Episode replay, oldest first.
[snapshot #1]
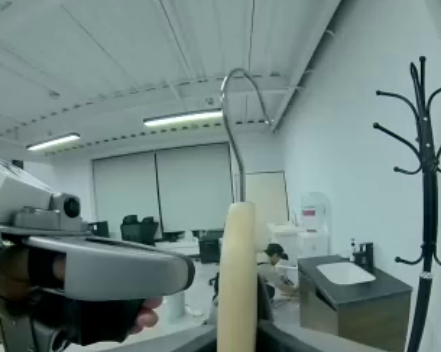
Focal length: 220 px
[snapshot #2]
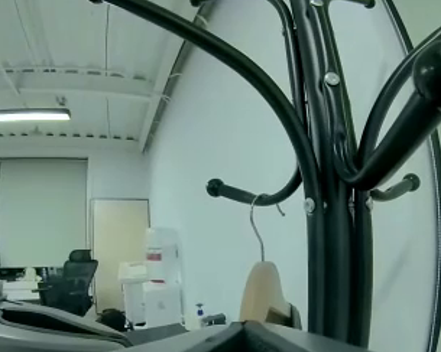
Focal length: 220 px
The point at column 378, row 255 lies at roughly 0.32 m from the camera.
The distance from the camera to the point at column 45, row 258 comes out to 2.99 m.
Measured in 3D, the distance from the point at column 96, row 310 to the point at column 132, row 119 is 2.92 m.
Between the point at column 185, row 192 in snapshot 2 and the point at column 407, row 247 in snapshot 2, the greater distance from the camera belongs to the point at column 185, row 192 in snapshot 2.
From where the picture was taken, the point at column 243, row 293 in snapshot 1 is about 0.08 m away.
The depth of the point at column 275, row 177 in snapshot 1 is 4.10 m.
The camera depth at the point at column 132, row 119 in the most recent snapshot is 3.21 m.
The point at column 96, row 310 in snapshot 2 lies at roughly 2.69 m from the camera.
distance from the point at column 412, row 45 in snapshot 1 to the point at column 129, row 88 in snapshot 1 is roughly 3.04 m
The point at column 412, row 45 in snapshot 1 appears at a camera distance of 0.82 m.
